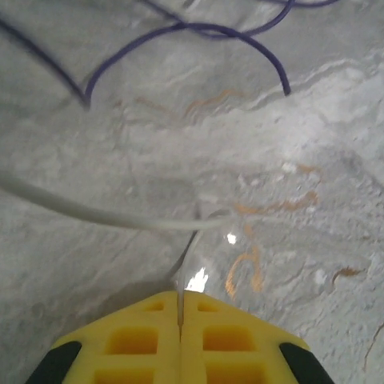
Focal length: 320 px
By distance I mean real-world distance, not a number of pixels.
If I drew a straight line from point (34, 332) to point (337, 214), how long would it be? 11.0 cm.
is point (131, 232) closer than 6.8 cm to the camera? No.
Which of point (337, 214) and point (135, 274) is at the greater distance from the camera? Point (337, 214).
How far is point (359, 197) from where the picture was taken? 12.7 cm.
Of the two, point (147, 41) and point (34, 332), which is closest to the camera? Point (34, 332).
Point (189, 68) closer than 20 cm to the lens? Yes.
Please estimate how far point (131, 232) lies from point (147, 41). 6.2 cm.
